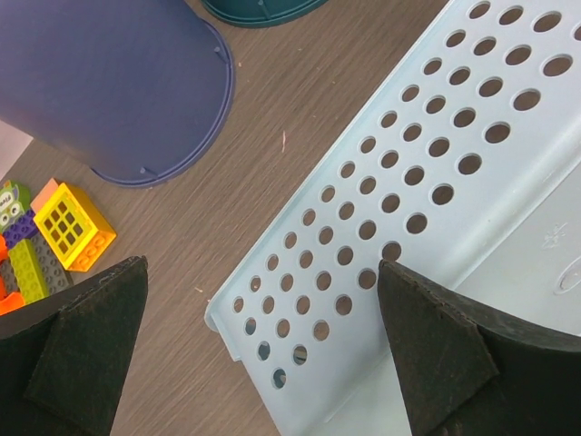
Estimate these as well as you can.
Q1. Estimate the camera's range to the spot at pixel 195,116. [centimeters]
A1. 42.9 centimeters

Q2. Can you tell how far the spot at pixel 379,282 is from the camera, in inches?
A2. 5.8 inches

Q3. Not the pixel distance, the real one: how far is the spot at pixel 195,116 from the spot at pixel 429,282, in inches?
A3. 14.4 inches

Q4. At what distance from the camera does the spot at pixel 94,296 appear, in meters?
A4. 0.102 meters

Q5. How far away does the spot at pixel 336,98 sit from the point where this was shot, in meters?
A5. 0.423 meters

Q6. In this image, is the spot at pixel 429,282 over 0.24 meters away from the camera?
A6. nope

